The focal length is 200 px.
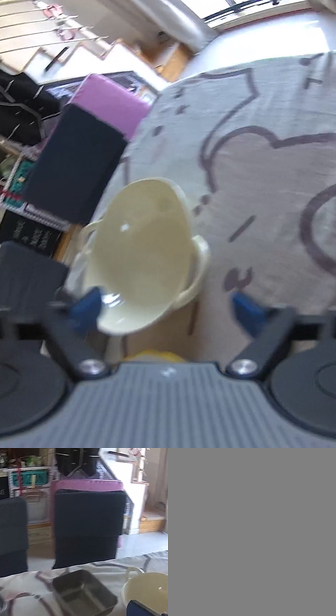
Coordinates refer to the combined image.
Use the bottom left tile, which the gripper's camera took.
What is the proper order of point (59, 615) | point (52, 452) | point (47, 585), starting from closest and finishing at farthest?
point (59, 615) < point (47, 585) < point (52, 452)

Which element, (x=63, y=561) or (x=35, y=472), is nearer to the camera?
(x=63, y=561)

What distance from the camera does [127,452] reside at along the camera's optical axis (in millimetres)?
2049

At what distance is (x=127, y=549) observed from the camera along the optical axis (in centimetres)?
220.4

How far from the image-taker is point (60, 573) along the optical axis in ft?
1.672

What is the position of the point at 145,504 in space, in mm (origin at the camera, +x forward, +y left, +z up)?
(3025, -995, 451)

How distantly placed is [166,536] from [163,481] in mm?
910

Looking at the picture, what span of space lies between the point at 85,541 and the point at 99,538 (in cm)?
8.3

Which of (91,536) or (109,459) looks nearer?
(91,536)

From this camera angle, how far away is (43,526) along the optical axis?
2030 mm

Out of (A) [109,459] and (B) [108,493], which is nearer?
(B) [108,493]

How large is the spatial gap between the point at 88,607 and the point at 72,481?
1.447 m

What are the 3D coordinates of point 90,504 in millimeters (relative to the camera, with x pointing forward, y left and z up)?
(961, -32, 134)

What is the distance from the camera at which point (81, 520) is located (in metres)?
0.985

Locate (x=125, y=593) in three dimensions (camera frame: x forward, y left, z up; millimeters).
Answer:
(402, -92, -129)

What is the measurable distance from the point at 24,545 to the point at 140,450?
1869 millimetres

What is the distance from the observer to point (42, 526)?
203.0 cm

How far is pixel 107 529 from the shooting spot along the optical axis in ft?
3.447

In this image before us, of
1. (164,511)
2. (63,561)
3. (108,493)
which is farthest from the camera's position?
(164,511)

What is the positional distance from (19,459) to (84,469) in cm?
65.0

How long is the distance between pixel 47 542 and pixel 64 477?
73.1 cm

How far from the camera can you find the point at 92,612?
39.9 cm

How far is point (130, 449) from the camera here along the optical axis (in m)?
2.053
